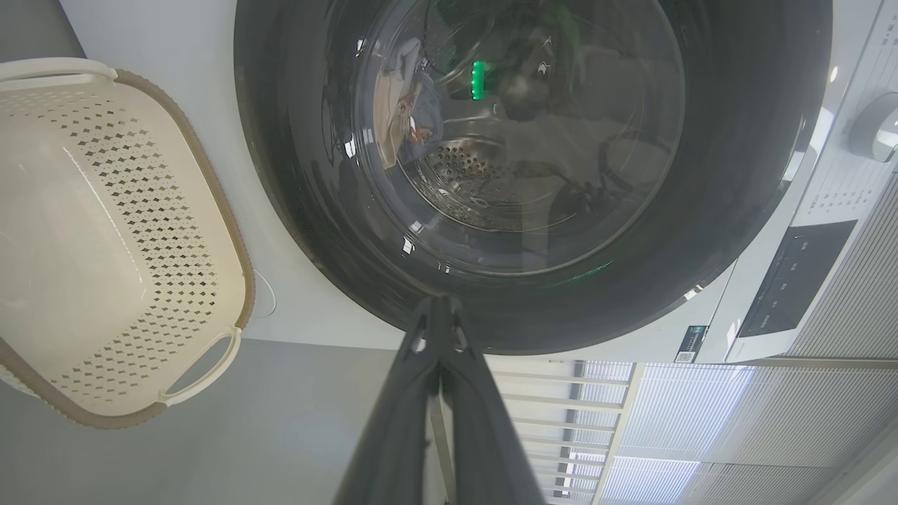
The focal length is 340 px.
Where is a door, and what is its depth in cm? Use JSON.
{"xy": [744, 174], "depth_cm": 25.4}
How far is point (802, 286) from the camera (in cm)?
34.3
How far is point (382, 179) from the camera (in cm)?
37.8
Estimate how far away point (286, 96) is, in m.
0.29
